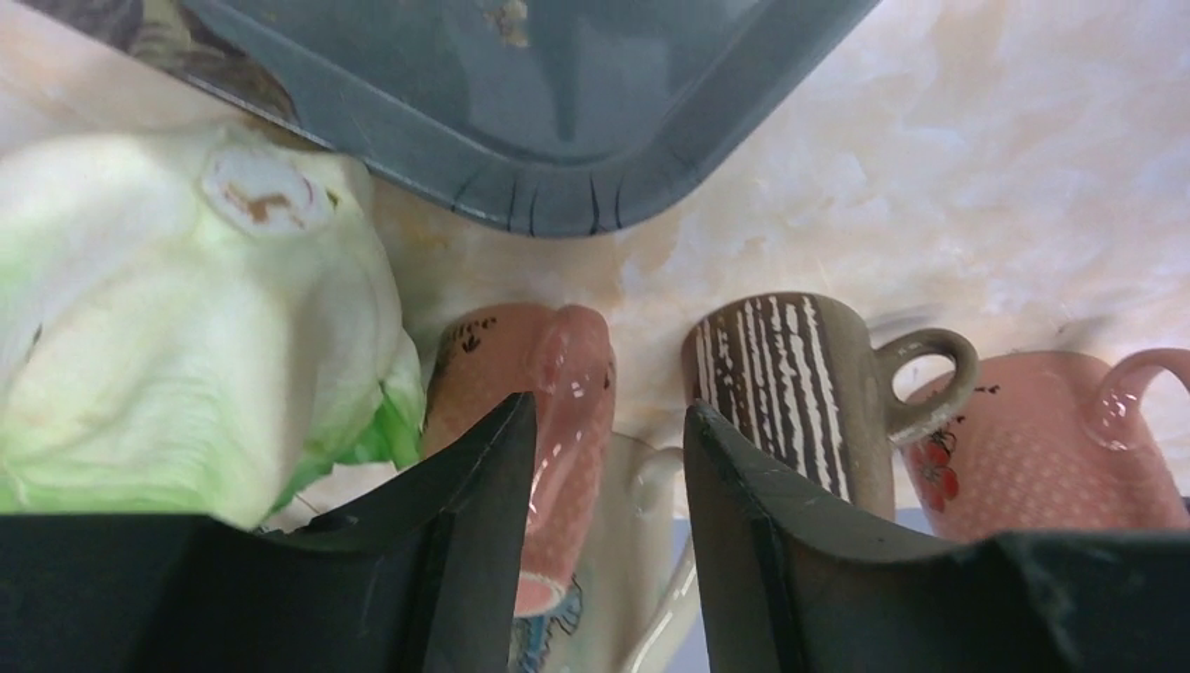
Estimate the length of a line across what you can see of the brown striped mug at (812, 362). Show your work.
Actual span ≈ 7.3 cm
Opposite edges: (723, 307), (927, 434)
Apparent span = √((927 - 723)² + (434 - 307)²) = 240 px
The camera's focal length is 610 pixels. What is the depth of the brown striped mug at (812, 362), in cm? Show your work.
Depth = focal length × actual span / apparent span = 610 × 7.3 / 240 = 18.6 cm
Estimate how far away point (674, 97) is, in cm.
14.5
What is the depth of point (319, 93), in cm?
14.2
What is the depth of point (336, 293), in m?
0.12
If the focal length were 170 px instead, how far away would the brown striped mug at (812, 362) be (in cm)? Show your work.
Depth = focal length × actual span / apparent span = 170 × 7.3 / 240 = 5.2 cm
